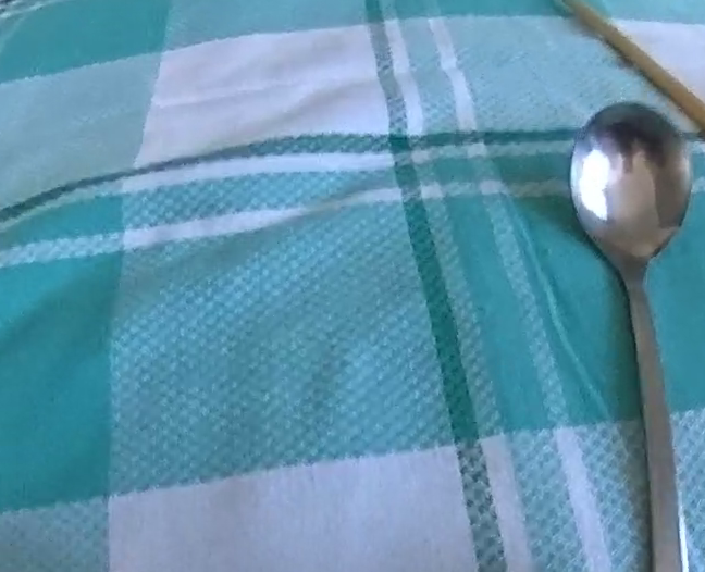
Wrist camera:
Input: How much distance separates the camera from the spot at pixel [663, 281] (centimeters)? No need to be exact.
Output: Approximately 16 cm.
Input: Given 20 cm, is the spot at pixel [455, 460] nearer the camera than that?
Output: Yes
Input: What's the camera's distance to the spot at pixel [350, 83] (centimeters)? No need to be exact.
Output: 22 cm, roughly.
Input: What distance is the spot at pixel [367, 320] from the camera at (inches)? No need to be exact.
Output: Maybe 6 in.
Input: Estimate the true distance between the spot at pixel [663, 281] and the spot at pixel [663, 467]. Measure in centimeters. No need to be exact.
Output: Approximately 5 cm.
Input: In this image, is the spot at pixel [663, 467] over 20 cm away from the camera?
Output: No
